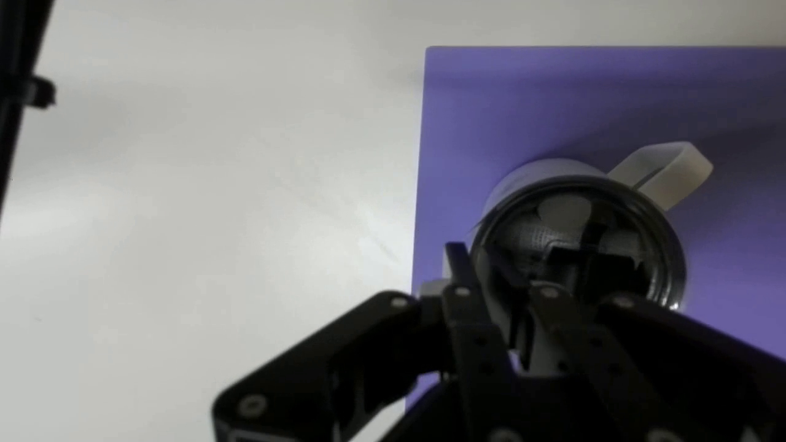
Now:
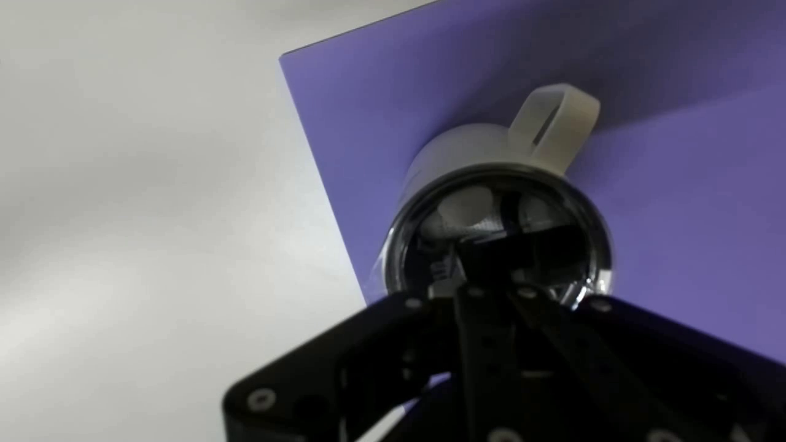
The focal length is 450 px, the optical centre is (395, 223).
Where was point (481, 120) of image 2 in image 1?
[581, 161]
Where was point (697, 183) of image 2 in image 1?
[762, 288]
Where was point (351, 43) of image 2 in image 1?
[493, 57]
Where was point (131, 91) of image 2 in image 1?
[291, 35]
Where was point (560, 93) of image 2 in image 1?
[677, 149]
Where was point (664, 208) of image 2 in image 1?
[722, 300]
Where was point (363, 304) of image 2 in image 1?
[409, 291]
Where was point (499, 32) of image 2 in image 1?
[626, 91]
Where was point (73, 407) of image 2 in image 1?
[113, 290]
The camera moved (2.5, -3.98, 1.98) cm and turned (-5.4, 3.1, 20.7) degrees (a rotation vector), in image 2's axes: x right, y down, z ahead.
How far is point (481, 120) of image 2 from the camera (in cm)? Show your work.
In image 1: (581, 161)
Lens distortion: small
With the camera's turn undone = (581, 161) rotated by (5.4, -3.1, -20.7) degrees = (516, 61)
Disparity in y = 61 - 120 = -59 px
Pixels from centre = 61 - 223 = -162 px
Depth = (focal length * move down - pixels from centre * move ahead) / disparity = (450 * (-3.98) - (-162) * 1.98) / (-59) = (-1791 - (-320.76)) / (-59) = -1470.24 / (-59) = 24.9 cm
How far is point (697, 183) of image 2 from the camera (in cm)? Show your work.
In image 1: (762, 288)
Lens distortion: small
With the camera's turn undone = (762, 288) rotated by (5.4, -3.1, -20.7) degrees = (717, 120)
Disparity in y = 120 - 183 = -63 px
Pixels from centre = 120 - 223 = -103 px
Depth = (focal length * move down - pixels from centre * move ahead) / disparity = (450 * (-3.98) - (-103) * 1.98) / (-63) = (-1791 - (-203.94)) / (-63) = -1587.06 / (-63) = 25.2 cm
